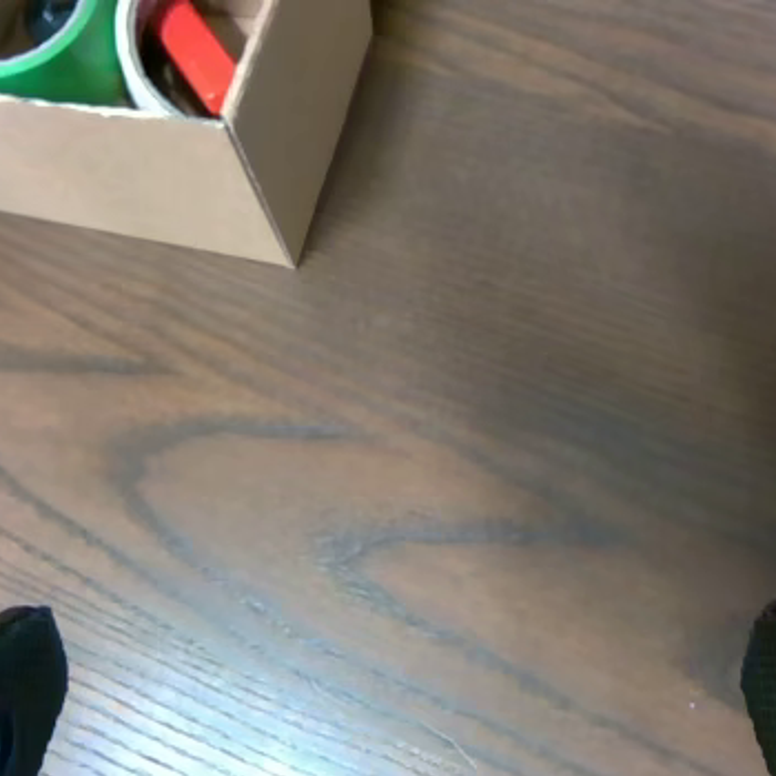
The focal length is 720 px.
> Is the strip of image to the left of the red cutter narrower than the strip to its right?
Yes.
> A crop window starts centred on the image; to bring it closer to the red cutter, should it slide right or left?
Left.
